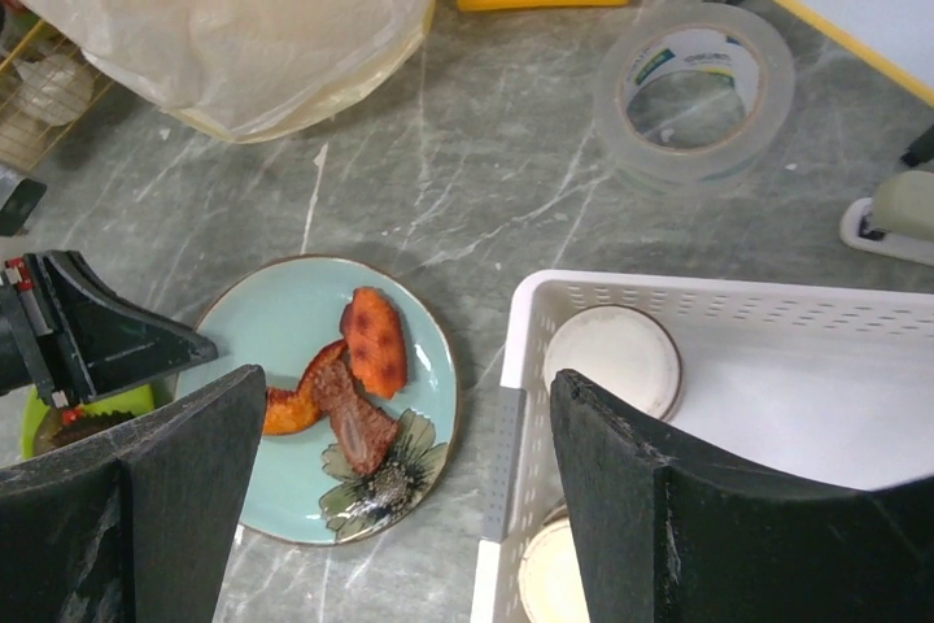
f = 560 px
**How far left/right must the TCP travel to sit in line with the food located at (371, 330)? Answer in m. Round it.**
Approximately 0.03 metres to the left.

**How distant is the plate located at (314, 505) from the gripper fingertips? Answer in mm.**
284 millimetres.

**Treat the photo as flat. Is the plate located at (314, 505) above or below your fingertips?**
The plate located at (314, 505) appears below the fingertips in the photo.

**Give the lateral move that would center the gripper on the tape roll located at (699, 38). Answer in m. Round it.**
Close to 0.17 metres to the right.

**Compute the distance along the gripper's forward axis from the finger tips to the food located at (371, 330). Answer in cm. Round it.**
Roughly 15 centimetres ahead of the tips.

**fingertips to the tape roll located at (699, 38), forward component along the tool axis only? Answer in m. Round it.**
0.26 metres.

